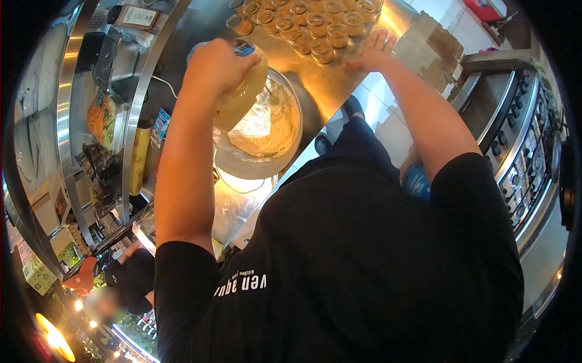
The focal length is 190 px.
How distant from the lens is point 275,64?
488mm

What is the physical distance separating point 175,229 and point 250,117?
396mm

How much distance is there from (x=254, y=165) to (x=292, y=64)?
337mm

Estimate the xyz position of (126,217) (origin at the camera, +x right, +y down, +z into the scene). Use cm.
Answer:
(-82.7, 17.0, 66.3)

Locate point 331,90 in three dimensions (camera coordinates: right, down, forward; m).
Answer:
(0.123, -0.273, 0.489)

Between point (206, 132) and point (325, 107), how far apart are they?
1.248ft

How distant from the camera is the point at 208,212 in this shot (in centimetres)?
30.7

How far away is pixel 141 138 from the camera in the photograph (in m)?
0.643

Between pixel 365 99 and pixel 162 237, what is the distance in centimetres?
131.3

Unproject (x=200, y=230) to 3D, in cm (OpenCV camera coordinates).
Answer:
(-15.4, 8.1, 29.0)

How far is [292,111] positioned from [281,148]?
4.53 inches

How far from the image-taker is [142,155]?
698mm

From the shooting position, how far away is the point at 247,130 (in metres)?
0.554

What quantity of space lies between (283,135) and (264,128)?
61 mm

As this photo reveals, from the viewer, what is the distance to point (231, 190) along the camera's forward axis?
70.5 cm

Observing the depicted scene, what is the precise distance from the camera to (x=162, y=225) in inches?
9.79

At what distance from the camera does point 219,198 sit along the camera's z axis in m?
0.738

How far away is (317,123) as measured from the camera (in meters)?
0.554
